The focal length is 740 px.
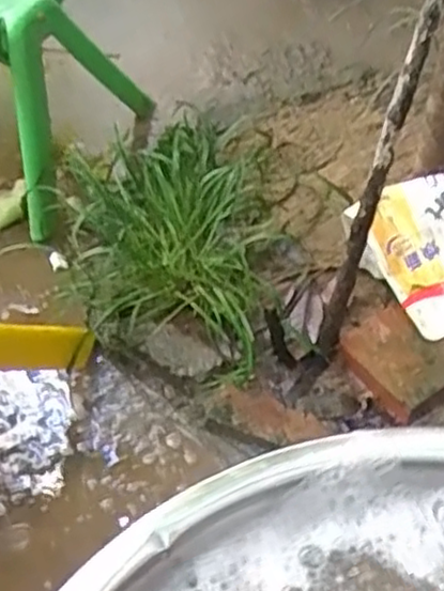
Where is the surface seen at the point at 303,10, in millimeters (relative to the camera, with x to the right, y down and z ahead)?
(145, -512, 1371)

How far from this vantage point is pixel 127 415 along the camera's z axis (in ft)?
2.524

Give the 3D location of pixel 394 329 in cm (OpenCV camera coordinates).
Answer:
(17.4, 3.5, 75.7)

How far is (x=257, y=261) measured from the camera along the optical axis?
82.4 cm

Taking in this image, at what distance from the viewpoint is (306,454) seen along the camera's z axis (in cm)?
54.0

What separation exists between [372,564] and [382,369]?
0.842 feet

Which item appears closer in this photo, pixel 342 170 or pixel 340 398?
pixel 340 398

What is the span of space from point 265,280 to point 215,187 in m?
0.118

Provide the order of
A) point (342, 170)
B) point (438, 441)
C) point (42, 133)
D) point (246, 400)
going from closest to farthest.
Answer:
point (438, 441) < point (246, 400) < point (342, 170) < point (42, 133)

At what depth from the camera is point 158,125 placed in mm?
1104

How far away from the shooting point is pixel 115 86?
104.6cm

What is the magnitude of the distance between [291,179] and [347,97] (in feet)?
0.696

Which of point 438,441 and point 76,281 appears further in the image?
point 76,281

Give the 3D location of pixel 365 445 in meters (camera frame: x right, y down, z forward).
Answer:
(0.105, 0.110, 0.541)

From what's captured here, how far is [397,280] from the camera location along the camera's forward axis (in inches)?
30.28

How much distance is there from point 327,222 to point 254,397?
0.815ft

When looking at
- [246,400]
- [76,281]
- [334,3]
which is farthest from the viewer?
[334,3]

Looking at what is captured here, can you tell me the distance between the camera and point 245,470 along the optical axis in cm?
52.9

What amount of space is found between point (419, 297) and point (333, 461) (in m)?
0.272

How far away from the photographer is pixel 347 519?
536 millimetres

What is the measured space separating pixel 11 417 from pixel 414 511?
43.1 centimetres

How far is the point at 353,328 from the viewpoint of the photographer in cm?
76.6

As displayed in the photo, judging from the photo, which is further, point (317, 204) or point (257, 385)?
point (317, 204)
